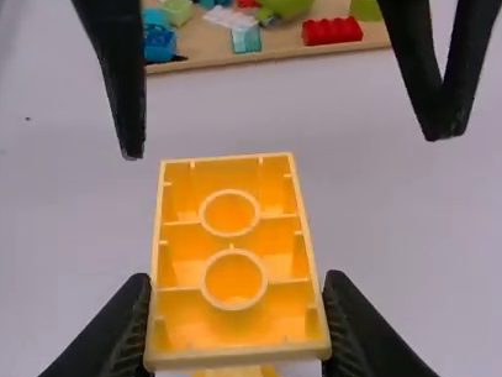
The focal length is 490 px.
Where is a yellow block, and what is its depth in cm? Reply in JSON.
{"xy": [231, 262], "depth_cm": 9.5}
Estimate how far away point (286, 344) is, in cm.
8.0
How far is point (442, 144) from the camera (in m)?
0.45
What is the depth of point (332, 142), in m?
0.46
